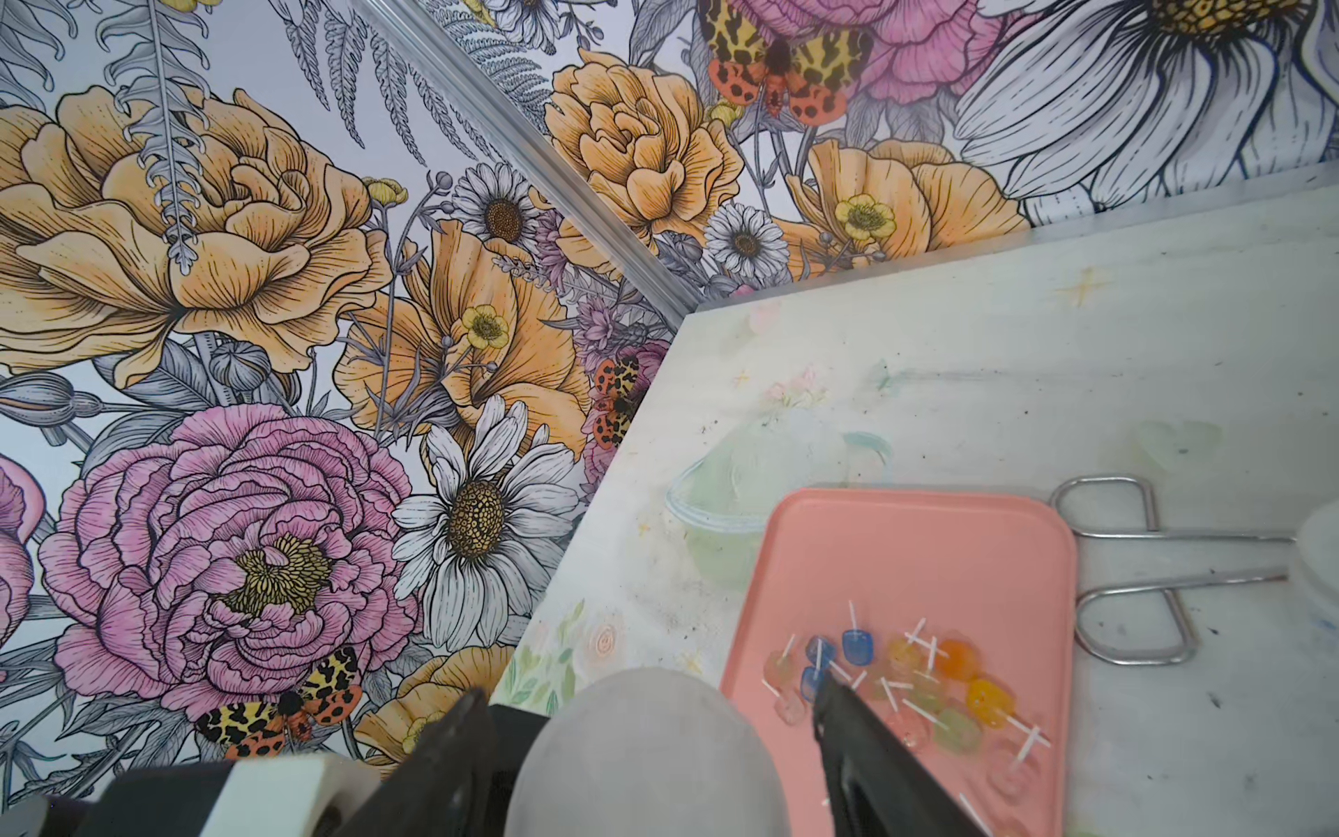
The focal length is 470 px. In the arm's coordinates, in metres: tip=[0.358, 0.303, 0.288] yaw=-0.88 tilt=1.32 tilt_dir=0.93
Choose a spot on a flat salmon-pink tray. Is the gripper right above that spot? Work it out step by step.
Flat salmon-pink tray: pixel (922, 552)
Where the gripper would land: (660, 704)
Gap right in the image ~ 0.000 m
Gap up in the image ~ 0.153 m
Image right, in the arm's axes = (cos(yaw), sin(yaw)) = (cos(-0.88), sin(-0.88)) = (0.637, -0.771)
Image up, in the arm's axes = (-sin(yaw), cos(yaw)) = (0.771, 0.637)
Move = gap right * image right + gap up * image up = 0.000 * (0.637, -0.771) + 0.153 * (0.771, 0.637) = (0.118, 0.097) m
Target = tip + move = (0.358, 0.303) + (0.118, 0.097) = (0.476, 0.400) m
Distance to move = sqrt(0.118**2 + 0.097**2) = 0.153 m
Lined up (within 0.02 m)? 0.153 >= 0.02, so no
